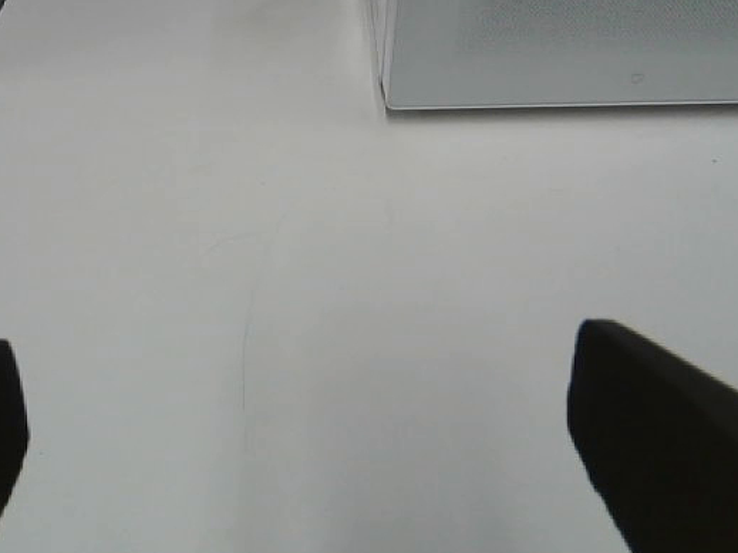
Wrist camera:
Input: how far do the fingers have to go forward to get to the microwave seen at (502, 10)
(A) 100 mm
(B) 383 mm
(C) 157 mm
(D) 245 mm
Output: (B) 383 mm
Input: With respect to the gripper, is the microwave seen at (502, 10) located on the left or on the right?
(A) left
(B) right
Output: (B) right
